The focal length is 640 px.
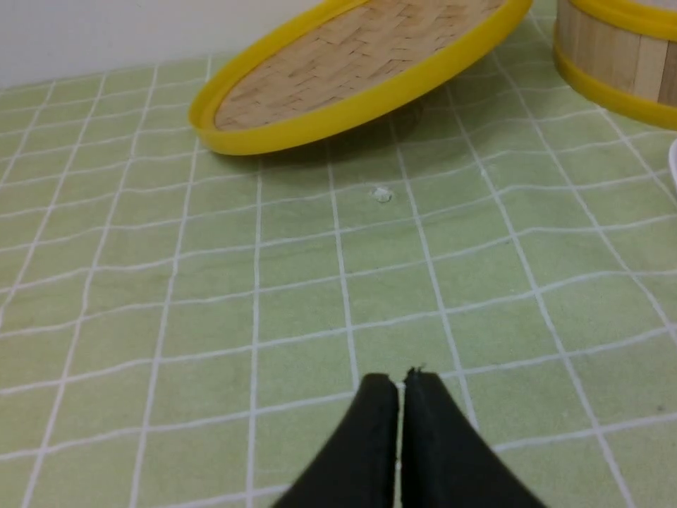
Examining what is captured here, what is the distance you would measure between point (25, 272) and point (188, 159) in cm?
13.1

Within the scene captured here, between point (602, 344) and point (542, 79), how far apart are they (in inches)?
10.05

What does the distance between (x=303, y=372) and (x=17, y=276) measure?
0.649 feet

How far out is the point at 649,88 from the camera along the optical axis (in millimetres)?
391

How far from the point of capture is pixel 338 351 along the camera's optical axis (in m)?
0.31

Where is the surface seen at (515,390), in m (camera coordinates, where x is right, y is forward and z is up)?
(0.077, 0.271, -0.059)

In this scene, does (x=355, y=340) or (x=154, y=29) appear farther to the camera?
(x=154, y=29)

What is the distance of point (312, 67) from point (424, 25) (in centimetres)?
9.4

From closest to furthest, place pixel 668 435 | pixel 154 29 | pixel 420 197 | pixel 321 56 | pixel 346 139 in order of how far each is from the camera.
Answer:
pixel 668 435 < pixel 420 197 < pixel 346 139 < pixel 321 56 < pixel 154 29

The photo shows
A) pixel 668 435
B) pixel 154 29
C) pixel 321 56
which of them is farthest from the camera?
pixel 154 29

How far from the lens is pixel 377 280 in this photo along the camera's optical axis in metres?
0.34

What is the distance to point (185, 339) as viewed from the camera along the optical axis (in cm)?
32.8

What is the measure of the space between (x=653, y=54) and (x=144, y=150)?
35.0 centimetres

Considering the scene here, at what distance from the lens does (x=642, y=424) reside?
0.816 feet

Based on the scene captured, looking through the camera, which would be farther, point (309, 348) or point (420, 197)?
point (420, 197)

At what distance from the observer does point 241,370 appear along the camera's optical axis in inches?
12.08

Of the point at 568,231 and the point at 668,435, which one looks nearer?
the point at 668,435

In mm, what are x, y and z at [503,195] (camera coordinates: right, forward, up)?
(97, 368, 35)

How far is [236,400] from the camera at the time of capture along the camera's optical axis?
0.965 ft

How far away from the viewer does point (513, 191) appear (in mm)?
369

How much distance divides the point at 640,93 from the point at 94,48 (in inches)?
17.87

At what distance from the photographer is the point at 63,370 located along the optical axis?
0.33 meters

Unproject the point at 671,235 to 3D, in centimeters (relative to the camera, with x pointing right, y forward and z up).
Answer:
(17.5, 32.5, 1.0)
